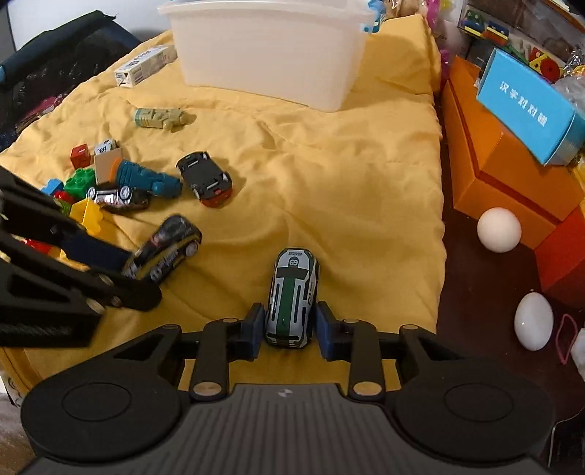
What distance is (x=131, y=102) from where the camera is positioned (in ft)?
0.95

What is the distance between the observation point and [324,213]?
204mm

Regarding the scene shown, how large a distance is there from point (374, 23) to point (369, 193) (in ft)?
0.61

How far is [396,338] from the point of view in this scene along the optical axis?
87 mm

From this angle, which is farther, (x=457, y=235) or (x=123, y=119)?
(x=123, y=119)

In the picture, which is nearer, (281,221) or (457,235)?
(281,221)

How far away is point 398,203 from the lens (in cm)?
21.4

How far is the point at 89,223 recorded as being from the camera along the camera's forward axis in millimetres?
165

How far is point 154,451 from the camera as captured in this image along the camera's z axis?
0.115 ft

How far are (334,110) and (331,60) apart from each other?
0.07m

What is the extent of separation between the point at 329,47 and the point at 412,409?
11.86 inches

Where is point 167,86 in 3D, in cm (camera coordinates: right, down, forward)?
(-18.5, -24.1, 32.6)

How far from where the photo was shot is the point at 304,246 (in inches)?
7.24

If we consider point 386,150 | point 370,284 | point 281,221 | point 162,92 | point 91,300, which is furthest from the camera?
point 162,92

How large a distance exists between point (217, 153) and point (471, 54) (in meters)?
0.63

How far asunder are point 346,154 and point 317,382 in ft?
0.65

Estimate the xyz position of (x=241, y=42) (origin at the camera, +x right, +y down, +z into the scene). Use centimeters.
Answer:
(-5.8, -23.8, 24.8)

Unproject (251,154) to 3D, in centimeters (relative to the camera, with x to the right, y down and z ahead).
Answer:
(-3.6, -8.4, 23.6)

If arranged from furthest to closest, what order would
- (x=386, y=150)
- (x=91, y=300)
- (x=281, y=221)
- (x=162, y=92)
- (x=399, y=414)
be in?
(x=162, y=92), (x=386, y=150), (x=281, y=221), (x=91, y=300), (x=399, y=414)

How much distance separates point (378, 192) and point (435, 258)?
75 millimetres

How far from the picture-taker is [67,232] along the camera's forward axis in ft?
0.37

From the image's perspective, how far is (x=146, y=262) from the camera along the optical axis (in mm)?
147

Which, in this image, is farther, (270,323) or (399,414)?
(270,323)
